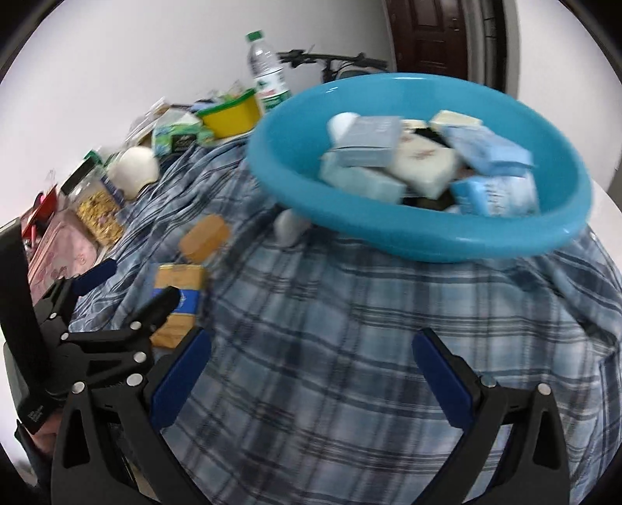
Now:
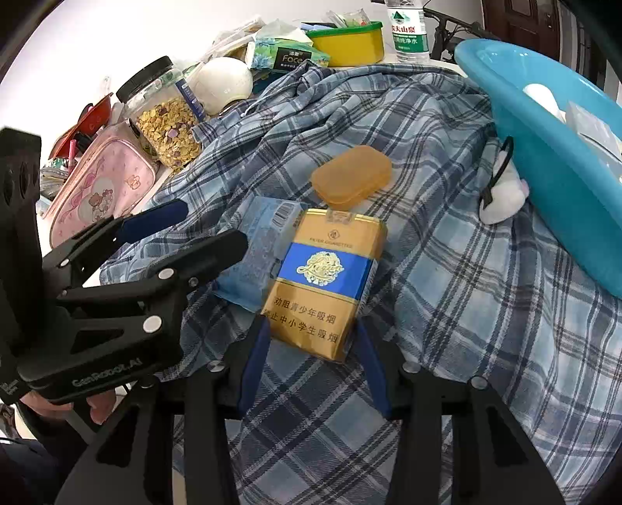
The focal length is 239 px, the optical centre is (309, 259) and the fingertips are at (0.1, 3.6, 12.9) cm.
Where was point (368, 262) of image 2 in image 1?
[197, 292]
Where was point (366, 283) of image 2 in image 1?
[199, 304]
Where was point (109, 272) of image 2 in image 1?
[72, 326]
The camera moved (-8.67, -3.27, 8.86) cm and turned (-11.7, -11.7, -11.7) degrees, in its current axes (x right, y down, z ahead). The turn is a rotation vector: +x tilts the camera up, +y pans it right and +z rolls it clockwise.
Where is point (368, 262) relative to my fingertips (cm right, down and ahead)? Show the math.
Match in image 1: (197, 292)
Lens distortion: too large to triangulate
Depth by eye ≈ 11.4 cm
Right of the camera = (x − centre x) × depth ÷ focal length = (368 − 309) × 11.4 ÷ 239 = 2.8 cm
Down from the camera = (y − centre y) × depth ÷ focal length = (262 − 259) × 11.4 ÷ 239 = 0.1 cm
From the fingertips = (right, down, depth) − fingertips = (2.8, 0.1, 11.4) − (0.1, 3.6, 12.9) = (2.7, -3.5, -1.5) cm
Between the fingers? no
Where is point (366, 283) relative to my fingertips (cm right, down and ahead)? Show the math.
Match in image 1: (199, 304)
Lens distortion: too large to triangulate
Depth by eye ≈ 11.4 cm
Right of the camera = (x − centre x) × depth ÷ focal length = (366 − 309) × 11.4 ÷ 239 = 2.7 cm
Down from the camera = (y − centre y) × depth ÷ focal length = (283 − 259) × 11.4 ÷ 239 = 1.1 cm
From the fingertips = (right, down, depth) − fingertips = (2.7, 1.1, 11.4) − (0.1, 3.6, 12.9) = (2.6, -2.5, -1.5) cm
Between the fingers? no
